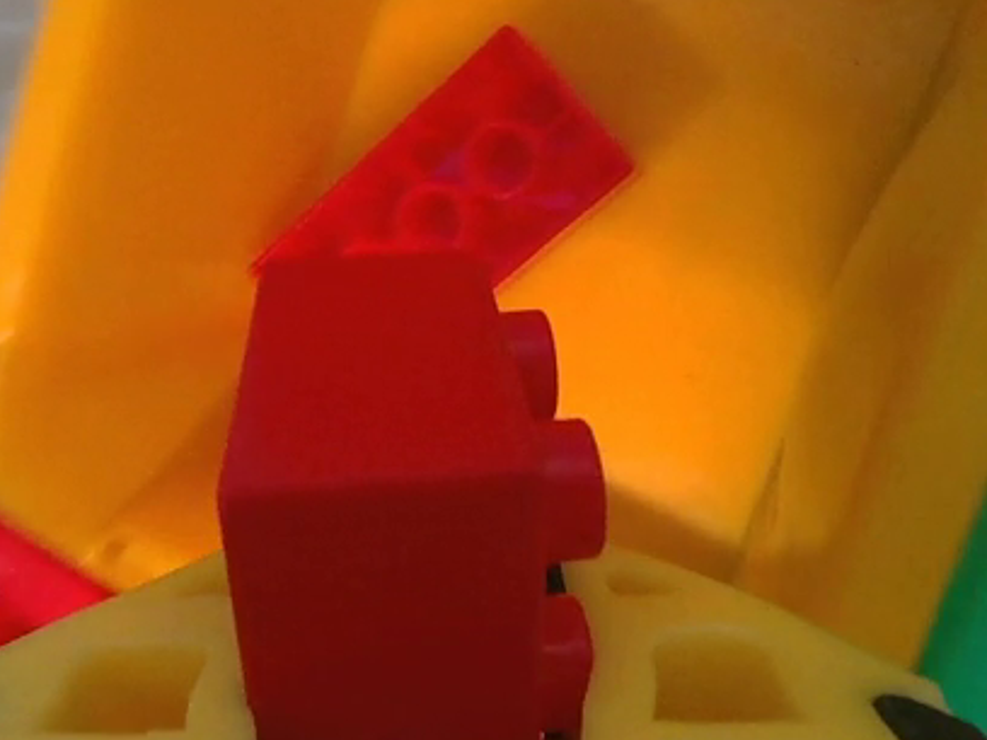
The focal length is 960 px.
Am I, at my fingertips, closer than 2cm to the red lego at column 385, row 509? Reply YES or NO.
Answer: NO
